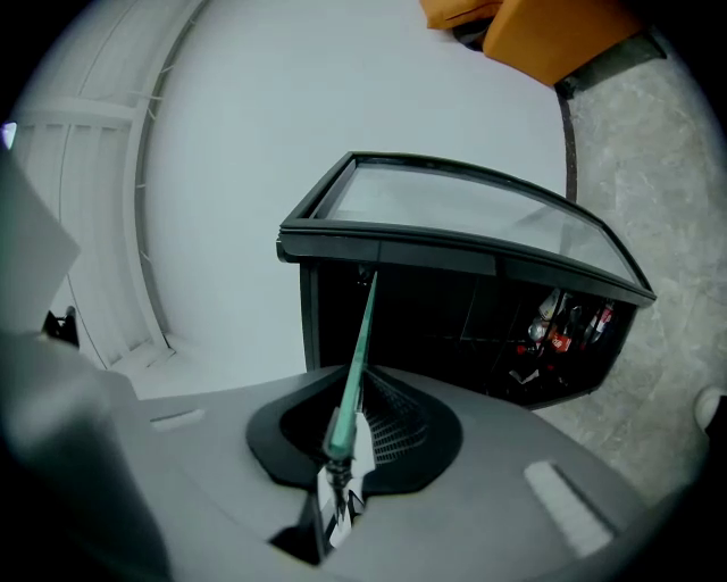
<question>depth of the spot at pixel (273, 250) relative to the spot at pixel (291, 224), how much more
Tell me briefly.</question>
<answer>About 46.3 centimeters.</answer>
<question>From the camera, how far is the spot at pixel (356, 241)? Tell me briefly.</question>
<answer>About 19.4 centimeters.</answer>
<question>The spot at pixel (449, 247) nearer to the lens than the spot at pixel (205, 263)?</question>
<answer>Yes</answer>
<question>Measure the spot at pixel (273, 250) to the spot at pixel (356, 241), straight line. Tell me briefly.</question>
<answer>approx 59.9 centimeters</answer>
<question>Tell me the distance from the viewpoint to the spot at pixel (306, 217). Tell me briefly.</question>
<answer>It's 21.2 centimeters away.</answer>
